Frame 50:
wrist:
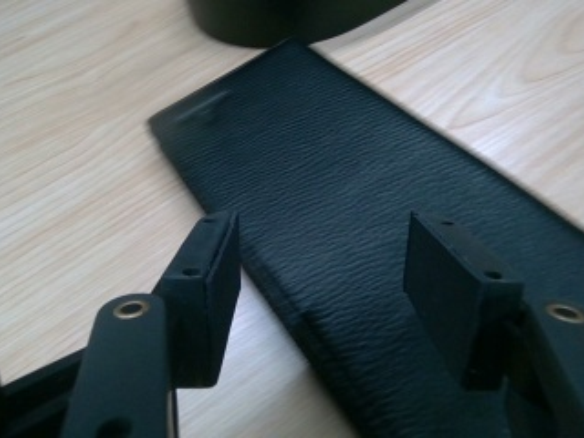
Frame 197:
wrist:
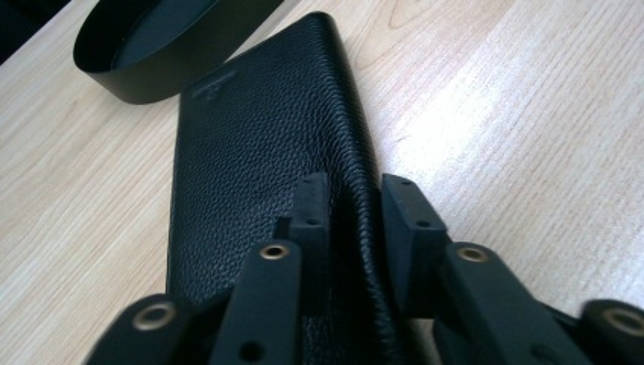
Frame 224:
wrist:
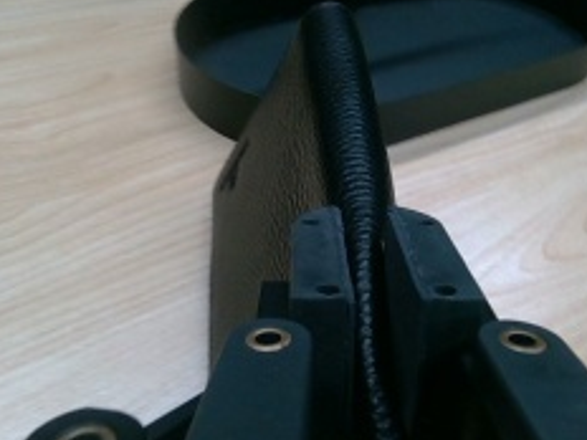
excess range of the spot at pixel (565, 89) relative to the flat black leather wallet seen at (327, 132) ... 0.191 m
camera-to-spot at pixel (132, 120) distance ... 0.285 m
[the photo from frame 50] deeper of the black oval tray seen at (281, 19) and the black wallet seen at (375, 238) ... The black oval tray
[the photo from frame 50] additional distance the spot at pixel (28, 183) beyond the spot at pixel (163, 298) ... 0.128 m
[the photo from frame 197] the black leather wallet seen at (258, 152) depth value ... 0.135 m
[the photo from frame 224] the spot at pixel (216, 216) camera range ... 0.220 m
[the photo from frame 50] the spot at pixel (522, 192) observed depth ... 0.144 m
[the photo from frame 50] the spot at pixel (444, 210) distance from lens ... 0.136 m
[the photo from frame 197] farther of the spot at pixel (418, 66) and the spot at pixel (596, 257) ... The spot at pixel (418, 66)
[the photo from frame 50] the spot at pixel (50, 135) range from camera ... 0.219 m
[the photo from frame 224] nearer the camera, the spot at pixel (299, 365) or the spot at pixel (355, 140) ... The spot at pixel (299, 365)
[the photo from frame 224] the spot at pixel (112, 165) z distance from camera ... 0.258 m
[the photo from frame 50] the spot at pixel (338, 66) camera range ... 0.197 m
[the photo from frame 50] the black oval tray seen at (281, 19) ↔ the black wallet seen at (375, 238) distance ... 0.147 m
